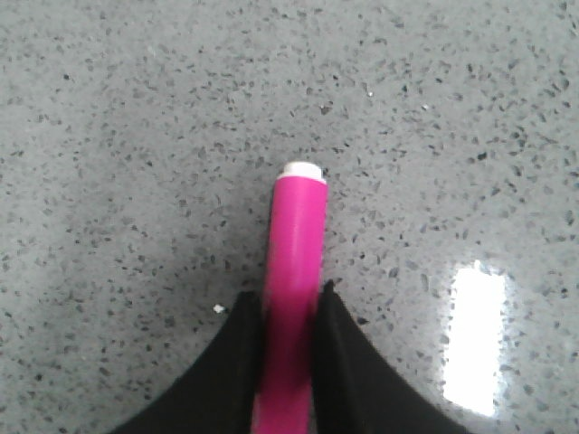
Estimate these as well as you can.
Say the depth of the pink pen at pixel (296,272).
a. 23.3 centimeters b. 11.2 centimeters
b. 11.2 centimeters
Verify: the surface at (317,221) has smaller depth from the camera than the surface at (164,220).
a. No b. Yes
b. Yes
Who is nearer to the camera, the surface at (527,190) or the surface at (297,27)?
a. the surface at (297,27) b. the surface at (527,190)
b. the surface at (527,190)
Need depth of the surface at (81,223) from the camera.
a. 22.4 centimeters b. 14.8 centimeters c. 6.4 centimeters d. 9.8 centimeters
b. 14.8 centimeters
Tell me the distance from the camera to the surface at (392,401).
a. 7.0 centimeters b. 4.4 centimeters
a. 7.0 centimeters
